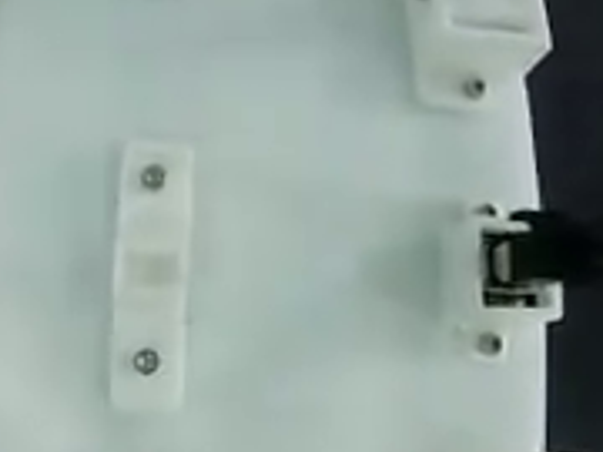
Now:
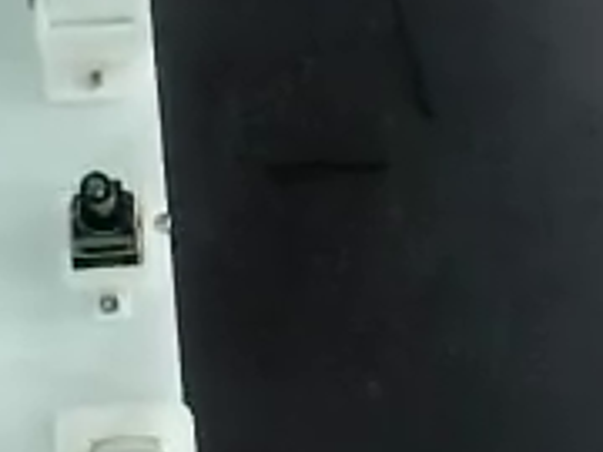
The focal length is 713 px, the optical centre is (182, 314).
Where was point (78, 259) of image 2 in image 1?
[488, 293]
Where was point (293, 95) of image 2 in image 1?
out of view
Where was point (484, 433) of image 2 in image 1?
out of view
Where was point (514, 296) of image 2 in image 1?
out of view
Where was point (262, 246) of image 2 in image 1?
out of view
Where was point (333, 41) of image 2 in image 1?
out of view
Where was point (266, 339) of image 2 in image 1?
out of view
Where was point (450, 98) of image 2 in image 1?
out of view
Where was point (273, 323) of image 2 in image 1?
out of view
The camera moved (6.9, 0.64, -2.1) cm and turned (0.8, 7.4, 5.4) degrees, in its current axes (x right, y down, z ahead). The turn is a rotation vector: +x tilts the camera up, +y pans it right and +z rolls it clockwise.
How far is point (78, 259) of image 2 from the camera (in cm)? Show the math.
Same point in image 1: (488, 293)
Lens distortion: too large to triangulate
Depth ~ 16.4 cm
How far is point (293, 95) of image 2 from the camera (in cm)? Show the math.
Same point in image 1: out of view, so can't triangulate
Depth ~ 20.3 cm
